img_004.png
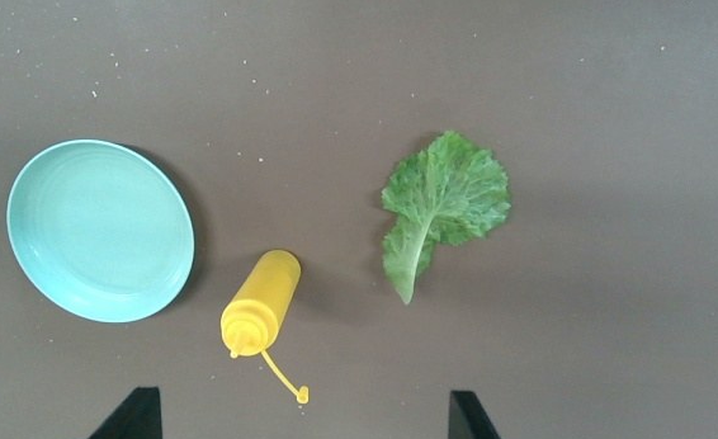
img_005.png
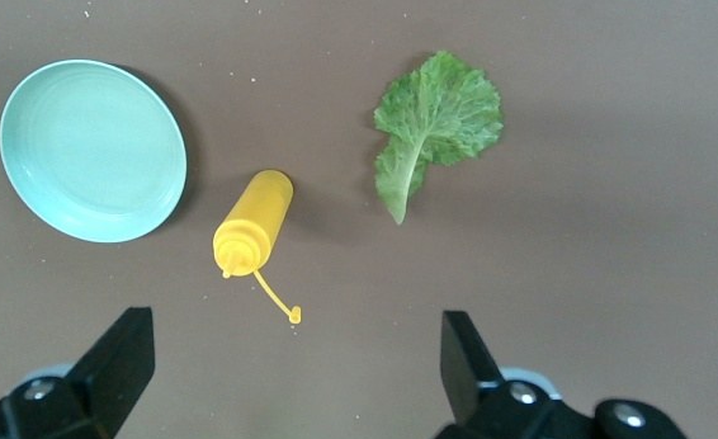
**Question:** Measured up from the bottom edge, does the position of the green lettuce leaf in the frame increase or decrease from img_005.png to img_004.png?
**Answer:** Decrease.

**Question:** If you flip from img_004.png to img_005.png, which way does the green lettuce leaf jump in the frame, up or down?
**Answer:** Up.

